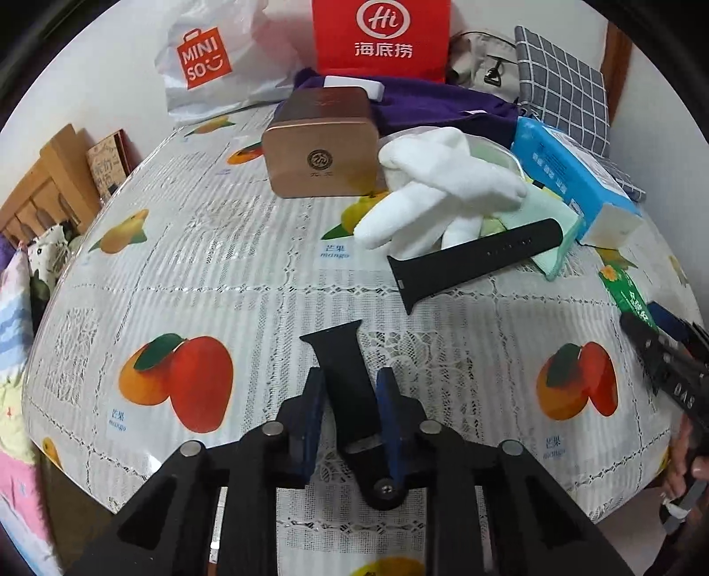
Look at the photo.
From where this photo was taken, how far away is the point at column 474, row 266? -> 0.141 metres.
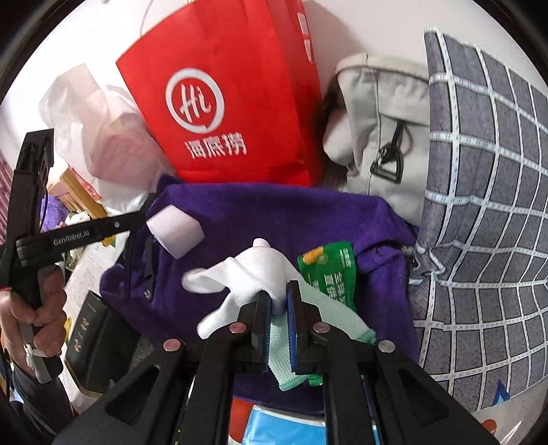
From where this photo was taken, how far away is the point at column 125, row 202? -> 0.309 metres.
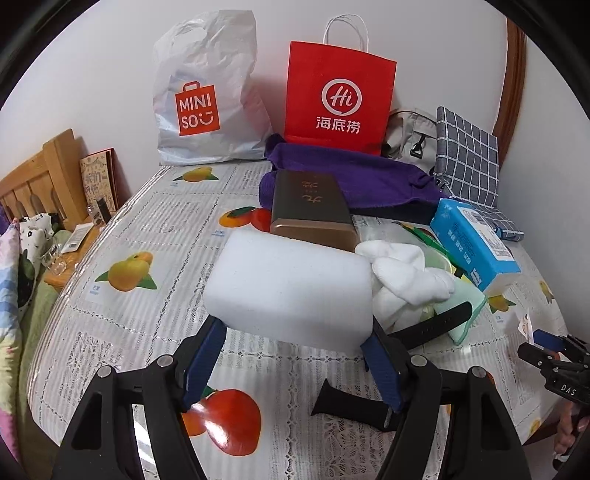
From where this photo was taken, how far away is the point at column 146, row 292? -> 0.197 metres.
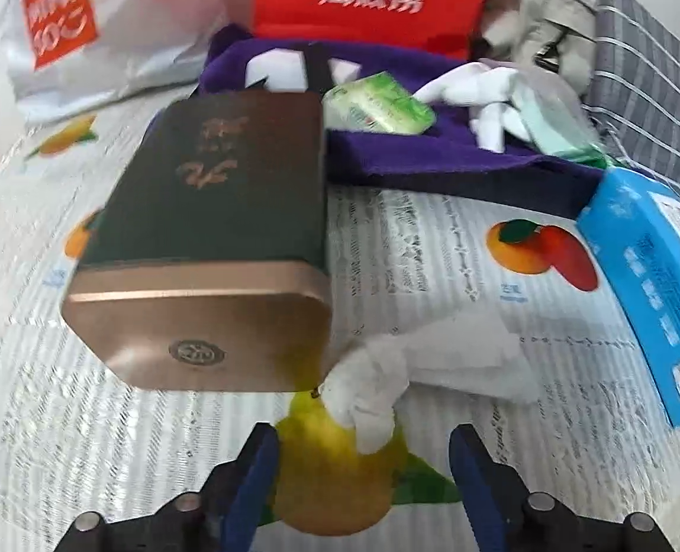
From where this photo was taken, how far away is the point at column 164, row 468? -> 0.107 metres.
